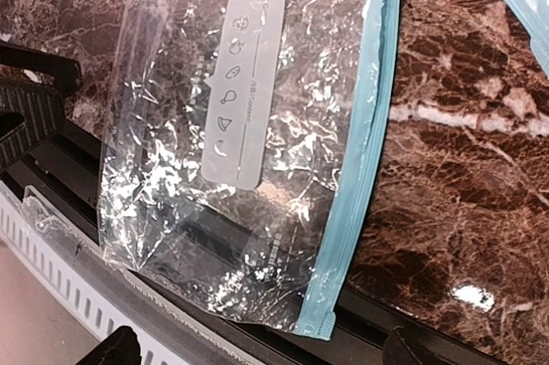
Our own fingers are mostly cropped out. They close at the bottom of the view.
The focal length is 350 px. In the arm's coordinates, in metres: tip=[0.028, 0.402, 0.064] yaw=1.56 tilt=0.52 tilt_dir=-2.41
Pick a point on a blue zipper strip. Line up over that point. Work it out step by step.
Blue zipper strip: pixel (376, 73)
Spot straight below the gripper: (303, 291)
Error right in the picture ≈ 0.028 m
Error up in the picture ≈ 0.087 m
Picture right, in the arm's axes = (cos(yaw), sin(yaw)) = (cos(1.56), sin(1.56)) = (0.011, 1.000)
Picture up, in the arm's axes = (-sin(yaw), cos(yaw)) = (-1.000, 0.011)
Move = error right × picture right + error up × picture up = 0.028 × (0.011, 1.000) + 0.087 × (-1.000, 0.011) = (-0.087, 0.029) m
Goal = tip + move = (0.028, 0.402) + (-0.087, 0.029) = (-0.059, 0.431) m
Distance to move = √((-0.087)² + 0.029²) = 0.092 m
Lined up already (within 0.02 m)? 0.092 ≥ 0.02, so no
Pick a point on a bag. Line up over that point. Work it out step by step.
Bag: pixel (251, 57)
Spot straight below the gripper: (303, 291)
Error right in the picture ≈ -0.024 m
Error up in the picture ≈ 0.098 m
Picture right, in the arm's axes = (cos(yaw), sin(yaw)) = (cos(1.56), sin(1.56)) = (0.011, 1.000)
Picture up, in the arm's axes = (-sin(yaw), cos(yaw)) = (-1.000, 0.011)
Move = error right × picture right + error up × picture up = -0.024 × (0.011, 1.000) + 0.098 × (-1.000, 0.011) = (-0.098, -0.023) m
Goal = tip + move = (0.028, 0.402) + (-0.098, -0.023) = (-0.070, 0.379) m
Distance to move = √((-0.098)² + (-0.023)²) = 0.101 m
Lined up already (within 0.02 m)? 0.101 ≥ 0.02, so no
